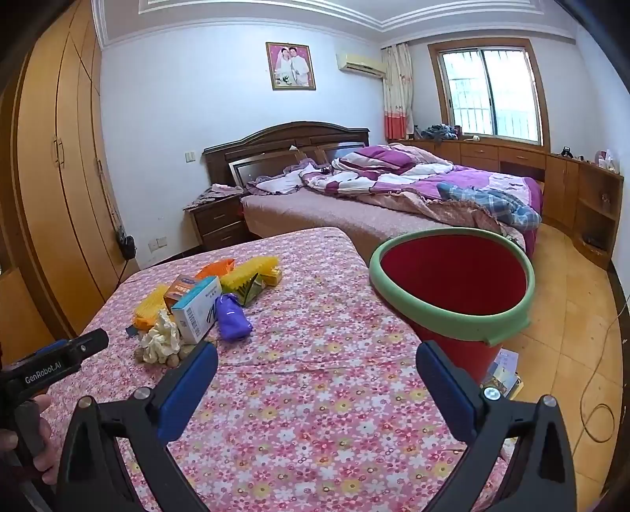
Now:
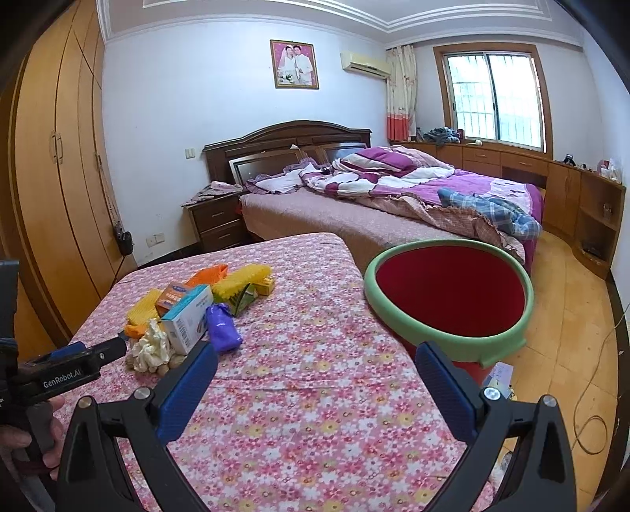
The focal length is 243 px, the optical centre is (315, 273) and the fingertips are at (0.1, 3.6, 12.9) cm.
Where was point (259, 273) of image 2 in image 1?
[266, 263]
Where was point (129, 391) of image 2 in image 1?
[137, 384]
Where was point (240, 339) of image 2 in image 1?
[250, 326]
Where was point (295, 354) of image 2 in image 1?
[306, 338]
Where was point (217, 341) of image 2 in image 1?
[228, 328]
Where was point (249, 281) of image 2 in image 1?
[257, 271]
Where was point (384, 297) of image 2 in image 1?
[390, 281]
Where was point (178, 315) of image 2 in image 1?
[188, 304]
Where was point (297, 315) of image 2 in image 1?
[306, 303]
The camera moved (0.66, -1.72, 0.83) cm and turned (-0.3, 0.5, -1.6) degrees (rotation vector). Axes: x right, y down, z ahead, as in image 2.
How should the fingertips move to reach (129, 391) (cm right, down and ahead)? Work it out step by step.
Match in image 1: (137, 384)
Lens distortion: too large to triangulate
Depth ≈ 19.7 cm
Right of the camera ≈ -22.2 cm
Down from the camera ≈ 14.0 cm
From the fingertips = (right, down, depth) - fingertips = (-22.2, 14.0, 19.7) - (0.1, 3.6, 12.9) = (-22.3, 10.4, 6.8) cm
Would closing now pinch that exact spot? no
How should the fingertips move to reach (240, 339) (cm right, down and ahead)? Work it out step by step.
Match in image 1: (250, 326)
Lens distortion: too large to triangulate
Depth ≈ 24.8 cm
Right of the camera ≈ -8.2 cm
Down from the camera ≈ 7.1 cm
From the fingertips = (right, down, depth) - fingertips = (-8.2, 7.1, 24.8) - (0.1, 3.6, 12.9) = (-8.3, 3.5, 11.9) cm
Would closing now pinch that exact spot? no
